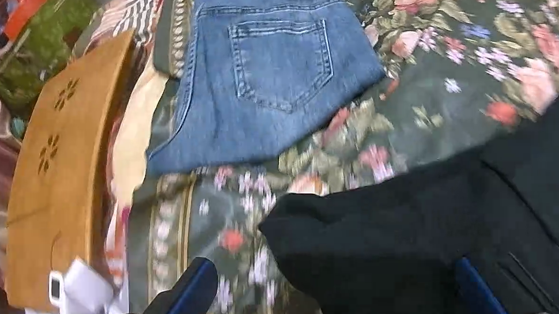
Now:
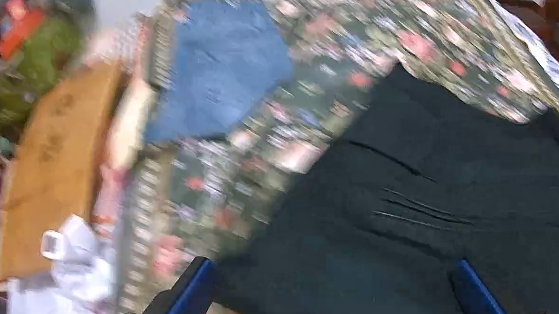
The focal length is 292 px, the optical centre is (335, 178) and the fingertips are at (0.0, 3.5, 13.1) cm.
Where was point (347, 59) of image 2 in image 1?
[480, 70]
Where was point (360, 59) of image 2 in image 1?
[502, 71]
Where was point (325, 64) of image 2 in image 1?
[450, 77]
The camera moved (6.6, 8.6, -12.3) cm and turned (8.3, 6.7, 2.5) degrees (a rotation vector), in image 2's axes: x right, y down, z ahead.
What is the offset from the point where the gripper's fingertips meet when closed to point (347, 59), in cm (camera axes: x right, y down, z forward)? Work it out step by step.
Match in image 1: (480, 70)
Lens distortion: too large to triangulate
Depth ≈ 32.9 cm
Right of the camera ≈ 1.4 cm
Down from the camera ≈ -14.3 cm
Offset = (right, down, depth) - fingertips = (1.4, -14.3, 32.9) - (0.0, 3.5, 13.1) = (1.4, -17.8, 19.8) cm
Would the fingertips close on that exact spot? no
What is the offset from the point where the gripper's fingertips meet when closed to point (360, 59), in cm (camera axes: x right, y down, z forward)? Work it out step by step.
Match in image 1: (502, 71)
Lens distortion: too large to triangulate
Depth ≈ 32.8 cm
Right of the camera ≈ 3.0 cm
Down from the camera ≈ -14.3 cm
Offset = (right, down, depth) - fingertips = (3.0, -14.3, 32.8) - (0.0, 3.5, 13.1) = (3.0, -17.8, 19.7) cm
Would the fingertips close on that exact spot? no
